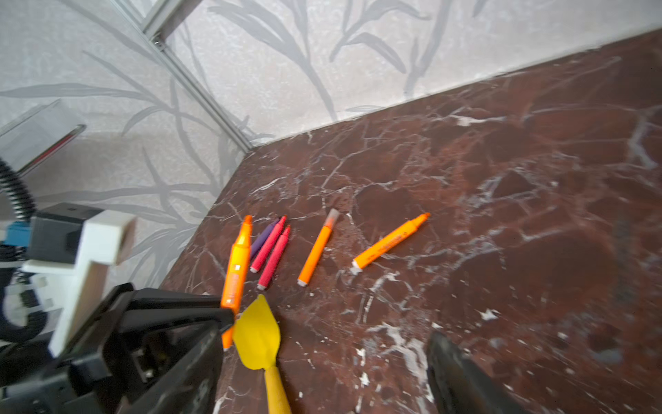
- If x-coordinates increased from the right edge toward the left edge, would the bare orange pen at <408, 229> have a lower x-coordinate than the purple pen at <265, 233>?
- Yes.
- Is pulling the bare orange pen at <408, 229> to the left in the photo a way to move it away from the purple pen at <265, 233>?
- No.
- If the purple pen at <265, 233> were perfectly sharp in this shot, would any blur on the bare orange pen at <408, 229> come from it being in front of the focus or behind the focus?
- In front of the focus.
